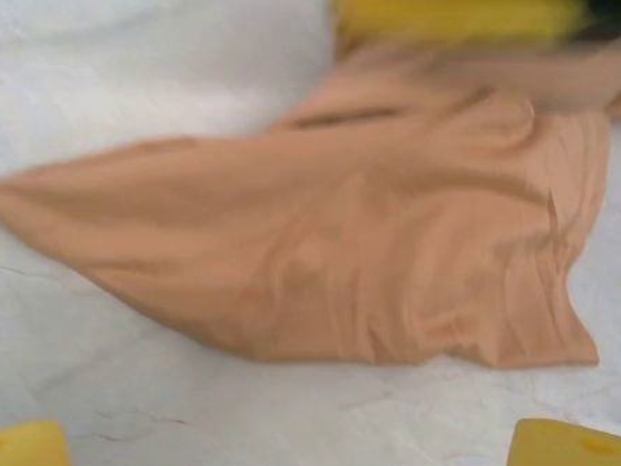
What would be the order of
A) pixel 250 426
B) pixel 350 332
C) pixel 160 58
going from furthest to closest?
1. pixel 160 58
2. pixel 350 332
3. pixel 250 426

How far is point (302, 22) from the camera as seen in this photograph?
0.345 meters

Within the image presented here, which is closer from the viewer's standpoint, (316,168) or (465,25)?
(465,25)

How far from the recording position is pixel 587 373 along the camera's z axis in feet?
0.899

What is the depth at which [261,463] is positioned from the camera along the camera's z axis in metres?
0.218

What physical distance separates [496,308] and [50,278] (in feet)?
0.687

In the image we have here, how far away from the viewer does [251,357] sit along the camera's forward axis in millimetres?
236

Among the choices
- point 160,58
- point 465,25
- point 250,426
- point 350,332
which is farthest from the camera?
point 160,58

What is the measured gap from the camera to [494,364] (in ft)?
0.856

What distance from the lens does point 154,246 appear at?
0.774 ft

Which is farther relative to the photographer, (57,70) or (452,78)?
(57,70)

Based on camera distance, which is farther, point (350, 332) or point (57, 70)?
point (57, 70)

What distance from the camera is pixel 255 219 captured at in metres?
0.241

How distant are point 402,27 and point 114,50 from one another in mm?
207

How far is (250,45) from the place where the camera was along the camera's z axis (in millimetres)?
325

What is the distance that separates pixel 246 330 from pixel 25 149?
0.141 m

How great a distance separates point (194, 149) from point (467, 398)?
16.7 cm

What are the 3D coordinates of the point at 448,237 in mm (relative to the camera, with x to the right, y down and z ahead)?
(63, 2, 253)

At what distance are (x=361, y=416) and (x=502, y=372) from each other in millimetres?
76

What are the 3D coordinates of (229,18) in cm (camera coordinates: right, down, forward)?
(-5.0, -13.1, 33.2)

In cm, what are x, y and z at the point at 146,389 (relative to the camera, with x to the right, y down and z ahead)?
(-6.8, 6.5, 22.0)

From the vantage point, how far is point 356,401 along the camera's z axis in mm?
239

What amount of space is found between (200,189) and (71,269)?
2.74 inches
